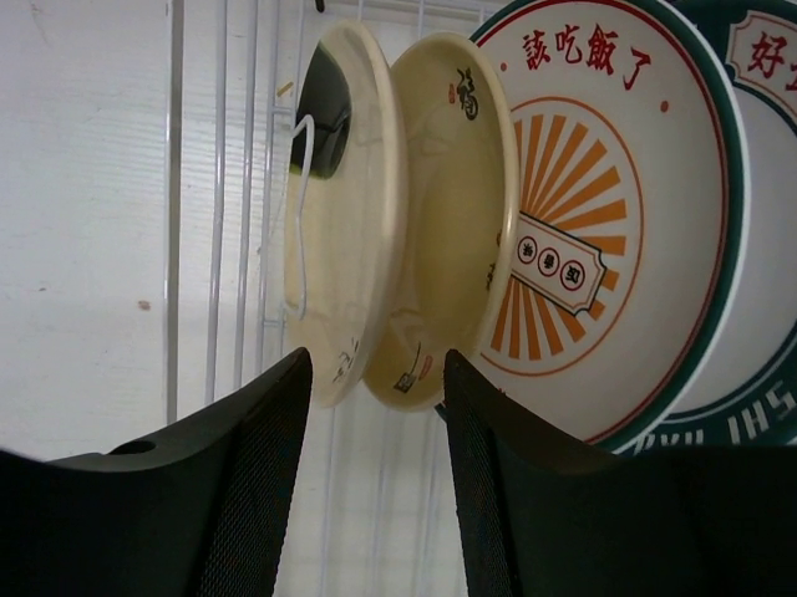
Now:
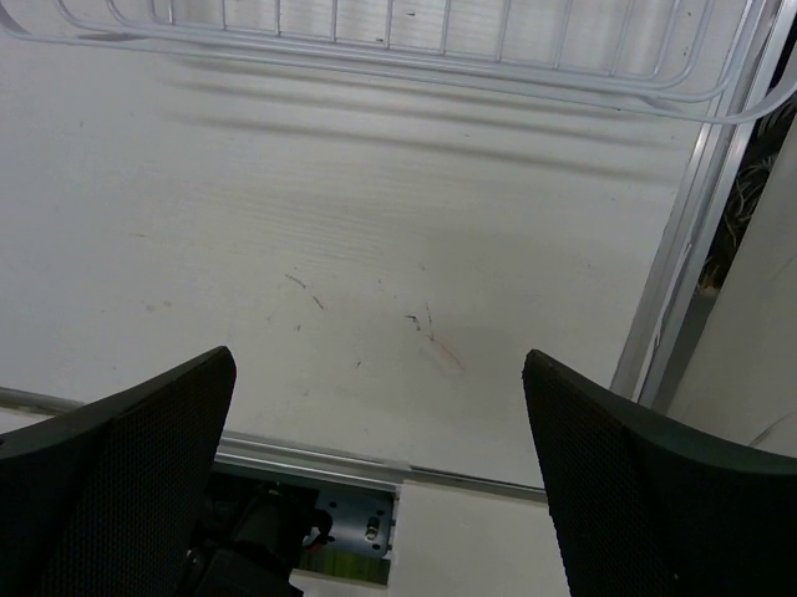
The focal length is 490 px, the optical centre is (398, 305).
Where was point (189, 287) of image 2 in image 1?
out of view
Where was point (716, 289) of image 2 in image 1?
out of view
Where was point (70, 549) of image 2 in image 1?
on the gripper
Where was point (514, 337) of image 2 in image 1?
out of view
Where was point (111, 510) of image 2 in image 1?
on the gripper
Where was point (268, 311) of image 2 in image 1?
out of view
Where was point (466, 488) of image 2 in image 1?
out of view
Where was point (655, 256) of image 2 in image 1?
out of view
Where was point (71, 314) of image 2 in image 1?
out of view
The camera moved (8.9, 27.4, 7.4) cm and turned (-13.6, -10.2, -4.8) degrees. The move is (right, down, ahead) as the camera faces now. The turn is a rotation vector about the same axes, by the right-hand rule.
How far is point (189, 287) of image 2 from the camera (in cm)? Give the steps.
Same point in image 1: out of view, so can't triangulate
Estimated depth ≈ 35.4 cm
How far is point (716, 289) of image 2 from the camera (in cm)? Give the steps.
Same point in image 1: out of view, so can't triangulate
Estimated depth ≈ 32.2 cm
